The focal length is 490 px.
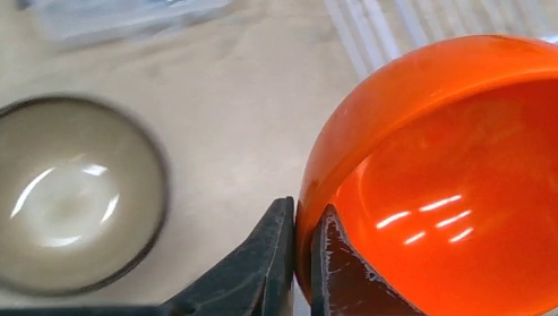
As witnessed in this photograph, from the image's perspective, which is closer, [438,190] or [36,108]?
[438,190]

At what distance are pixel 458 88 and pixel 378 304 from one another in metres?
0.051

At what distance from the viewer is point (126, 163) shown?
1.085 feet

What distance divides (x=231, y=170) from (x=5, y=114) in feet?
0.512

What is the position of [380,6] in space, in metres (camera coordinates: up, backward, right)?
(0.152, -0.474, 0.103)

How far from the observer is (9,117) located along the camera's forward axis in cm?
28.1

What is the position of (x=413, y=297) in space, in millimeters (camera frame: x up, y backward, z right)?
(-50, -173, 48)

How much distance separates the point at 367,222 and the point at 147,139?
0.174 meters

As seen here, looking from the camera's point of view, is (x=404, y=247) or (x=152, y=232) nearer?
(x=404, y=247)

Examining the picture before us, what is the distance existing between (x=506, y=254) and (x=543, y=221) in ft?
0.059

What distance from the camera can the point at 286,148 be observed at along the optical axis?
1.324 ft

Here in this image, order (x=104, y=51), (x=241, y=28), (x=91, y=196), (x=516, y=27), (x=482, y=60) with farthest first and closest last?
(x=516, y=27), (x=241, y=28), (x=104, y=51), (x=91, y=196), (x=482, y=60)

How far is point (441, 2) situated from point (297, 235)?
46.2 centimetres

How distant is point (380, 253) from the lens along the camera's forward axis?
0.577 ft

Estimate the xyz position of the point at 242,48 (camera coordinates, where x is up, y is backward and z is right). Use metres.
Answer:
(0.092, -0.408, -0.029)

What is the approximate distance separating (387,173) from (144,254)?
17.4cm

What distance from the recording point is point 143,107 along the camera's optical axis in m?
0.368

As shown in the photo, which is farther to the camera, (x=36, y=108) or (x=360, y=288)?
(x=36, y=108)

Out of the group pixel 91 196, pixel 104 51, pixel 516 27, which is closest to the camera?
pixel 91 196

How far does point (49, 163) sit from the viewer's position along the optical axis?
32.4cm

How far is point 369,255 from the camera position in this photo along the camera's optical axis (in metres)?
0.173

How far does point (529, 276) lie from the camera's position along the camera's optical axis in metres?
0.167

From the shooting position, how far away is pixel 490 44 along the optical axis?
0.382 feet
